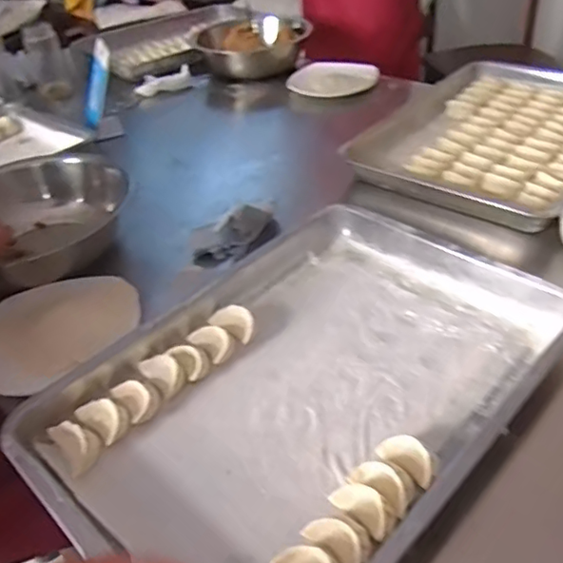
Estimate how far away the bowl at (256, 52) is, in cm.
135.1
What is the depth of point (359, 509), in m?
0.440
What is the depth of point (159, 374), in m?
0.577
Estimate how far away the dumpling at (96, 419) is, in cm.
54.6
